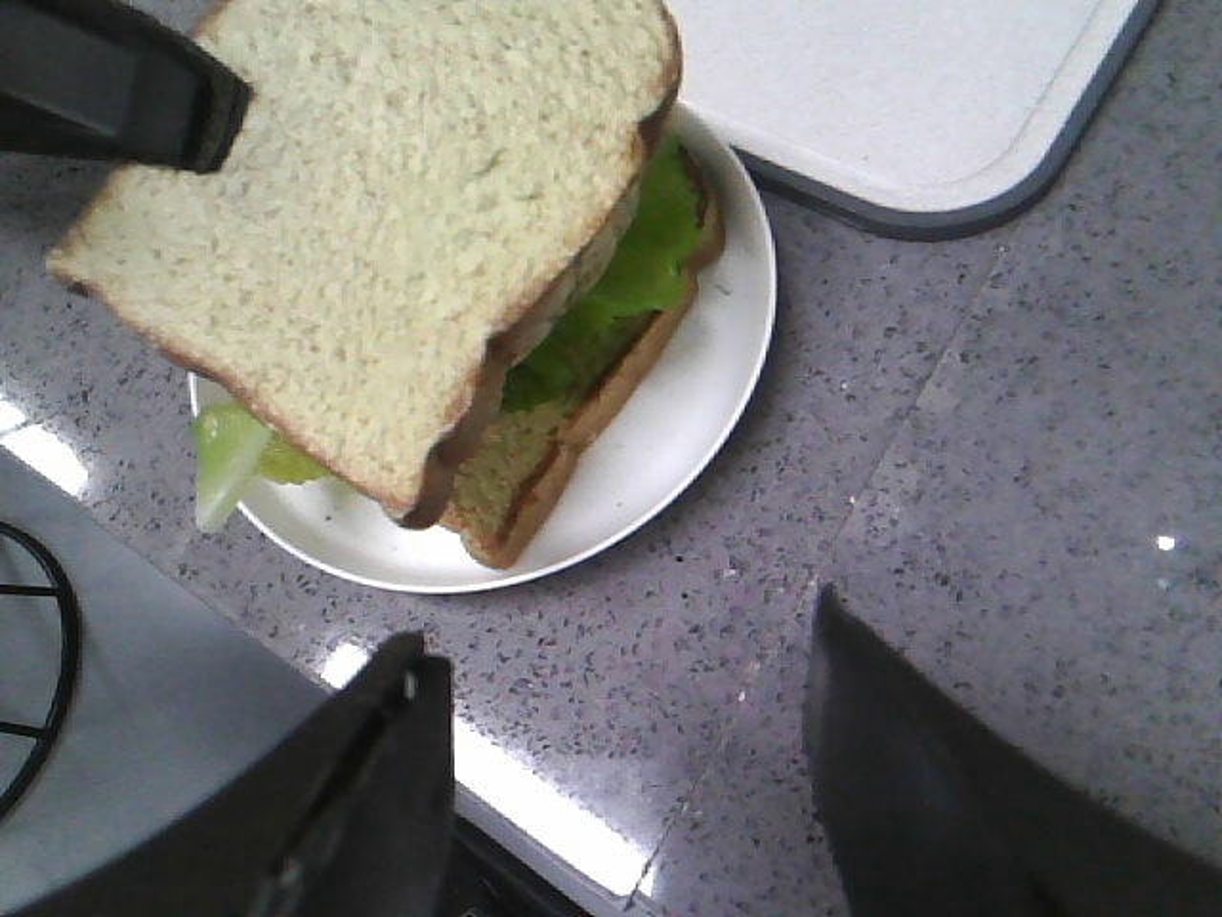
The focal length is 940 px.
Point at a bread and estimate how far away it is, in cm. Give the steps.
Position in the image: (422, 190)
Opposite edges: (201, 43), (574, 291)
Size in pixels = √((574 - 201)² + (291 - 43)²) = 448 px
True size ≈ 10.6 cm
Depth = focal length · true size / size in pixels = 940 · 10.6 / 448 = 22.2 cm
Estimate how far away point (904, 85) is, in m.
0.308
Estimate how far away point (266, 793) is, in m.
0.078
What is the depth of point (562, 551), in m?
0.258
